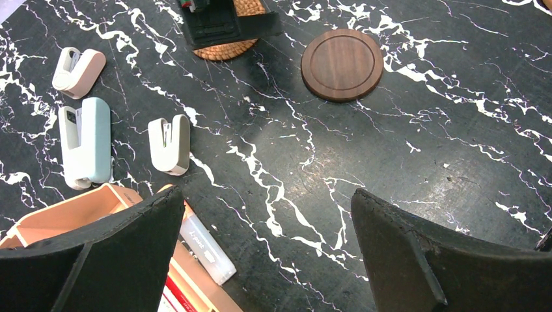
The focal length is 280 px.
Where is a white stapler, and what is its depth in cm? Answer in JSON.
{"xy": [79, 67], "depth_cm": 34.6}
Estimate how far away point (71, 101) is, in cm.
36.5
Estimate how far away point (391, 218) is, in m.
0.10
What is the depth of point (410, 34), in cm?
31.2
